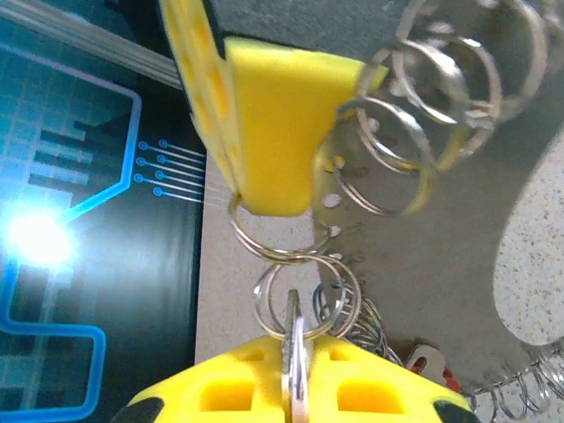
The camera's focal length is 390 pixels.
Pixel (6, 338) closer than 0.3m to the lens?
nope
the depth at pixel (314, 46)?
0.070m
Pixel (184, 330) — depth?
0.691m
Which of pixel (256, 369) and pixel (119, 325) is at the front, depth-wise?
pixel (256, 369)
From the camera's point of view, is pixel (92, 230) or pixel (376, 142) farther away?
pixel (92, 230)
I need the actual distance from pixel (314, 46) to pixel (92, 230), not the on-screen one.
0.682m
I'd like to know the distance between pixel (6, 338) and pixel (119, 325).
0.151m
